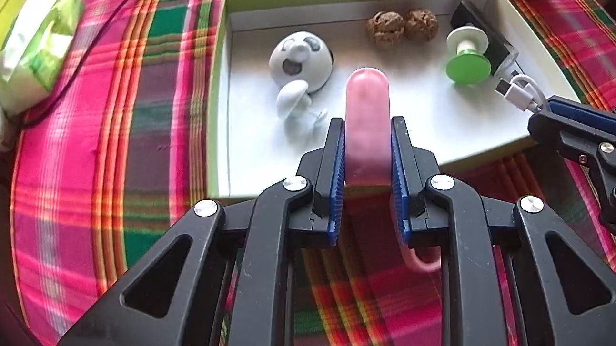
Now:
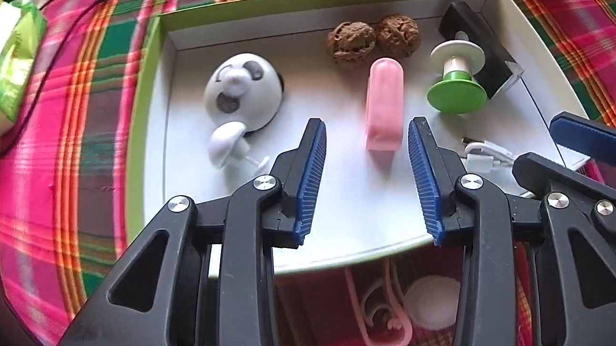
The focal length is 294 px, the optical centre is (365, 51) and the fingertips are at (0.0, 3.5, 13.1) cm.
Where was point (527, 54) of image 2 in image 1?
[521, 44]
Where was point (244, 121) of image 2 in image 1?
[306, 81]
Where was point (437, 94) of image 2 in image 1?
[453, 67]
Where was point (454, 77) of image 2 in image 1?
[467, 52]
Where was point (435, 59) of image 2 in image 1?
[451, 40]
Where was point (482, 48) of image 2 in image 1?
[486, 34]
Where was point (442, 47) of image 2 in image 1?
[456, 32]
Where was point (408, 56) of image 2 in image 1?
[429, 41]
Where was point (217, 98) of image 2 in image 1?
[283, 63]
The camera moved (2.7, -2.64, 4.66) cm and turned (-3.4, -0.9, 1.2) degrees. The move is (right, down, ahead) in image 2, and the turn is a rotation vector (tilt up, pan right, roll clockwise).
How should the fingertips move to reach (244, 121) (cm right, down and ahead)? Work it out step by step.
In image 1: (306, 81)
Lens distortion: too large to triangulate
Depth by eye ≈ 13.9 cm
Right of the camera ≈ -6.2 cm
Down from the camera ≈ 3.6 cm
Offset = (right, down, depth) - fingertips = (-6.2, 3.6, 13.9) - (0.0, 3.5, 13.1) = (-6.2, 0.1, 0.8) cm
Would the fingertips close on that exact spot? no
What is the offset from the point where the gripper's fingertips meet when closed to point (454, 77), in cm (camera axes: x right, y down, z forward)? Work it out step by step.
In image 1: (467, 52)
Lens distortion: small
Corrected for the turn = (467, 52) rotated by (3.4, 0.9, -1.2) degrees = (472, 32)
Disparity in y = 32 - 77 = -45 px
Pixels from centre = 32 - 51 = -19 px
Depth = (focal length · move down - pixels from centre · move ahead) / disparity = (294 · (-2.64) - (-19) · 4.66) / (-45) = (-776.16 - (-88.54)) / (-45) = -687.62 / (-45) = 15.3 cm
Right of the camera ≈ 4.8 cm
Down from the camera ≈ 1.4 cm
Offset = (right, down, depth) - fingertips = (4.8, 1.4, 15.3) - (0.0, 3.5, 13.1) = (4.8, -2.1, 2.2) cm
Would the fingertips close on that exact spot? no
